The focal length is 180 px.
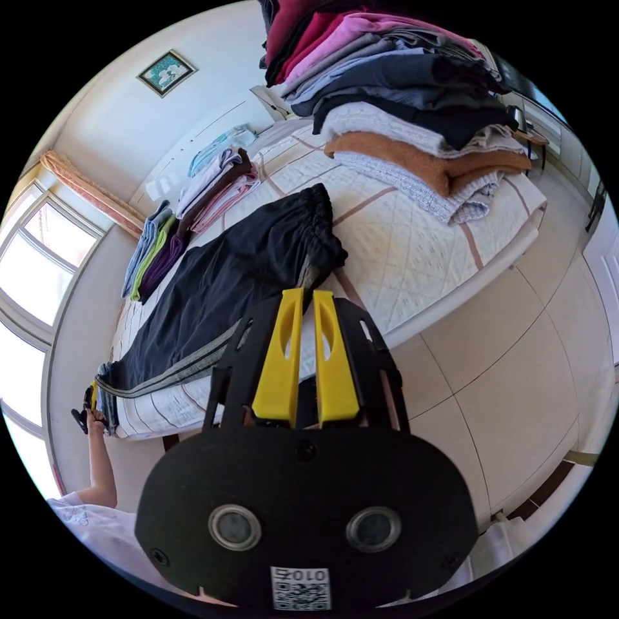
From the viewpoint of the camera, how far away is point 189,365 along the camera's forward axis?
0.275 meters

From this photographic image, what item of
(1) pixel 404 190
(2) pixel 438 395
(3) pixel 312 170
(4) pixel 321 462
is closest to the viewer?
(4) pixel 321 462

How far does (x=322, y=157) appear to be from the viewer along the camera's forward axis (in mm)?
414

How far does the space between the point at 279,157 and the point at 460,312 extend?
1.075 metres

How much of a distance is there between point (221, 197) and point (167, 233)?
261 mm

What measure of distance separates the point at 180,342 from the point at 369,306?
0.388 m

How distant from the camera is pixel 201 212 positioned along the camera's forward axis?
51.4cm

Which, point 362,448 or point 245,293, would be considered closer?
point 362,448

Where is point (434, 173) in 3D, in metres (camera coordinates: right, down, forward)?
(0.154, -0.175, 0.147)

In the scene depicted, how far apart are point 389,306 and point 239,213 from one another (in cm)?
51.0

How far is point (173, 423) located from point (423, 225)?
2.510 ft

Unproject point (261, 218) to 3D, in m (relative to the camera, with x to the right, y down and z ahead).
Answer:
(-0.085, -0.174, 0.287)

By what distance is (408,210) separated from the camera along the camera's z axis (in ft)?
0.740

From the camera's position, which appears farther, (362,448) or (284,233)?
(284,233)

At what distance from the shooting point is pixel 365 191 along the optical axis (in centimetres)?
27.8

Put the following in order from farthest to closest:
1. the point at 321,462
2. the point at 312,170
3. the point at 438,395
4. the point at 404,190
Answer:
the point at 438,395 → the point at 312,170 → the point at 404,190 → the point at 321,462

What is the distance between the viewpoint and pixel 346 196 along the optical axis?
296 millimetres

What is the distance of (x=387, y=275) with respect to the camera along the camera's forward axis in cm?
23.1

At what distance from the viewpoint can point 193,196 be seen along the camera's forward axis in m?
0.457

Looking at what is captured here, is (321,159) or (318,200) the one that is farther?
(321,159)

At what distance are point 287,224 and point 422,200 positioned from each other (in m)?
0.210

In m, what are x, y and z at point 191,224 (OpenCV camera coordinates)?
(-0.437, -0.340, 0.534)

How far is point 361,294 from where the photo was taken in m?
0.241
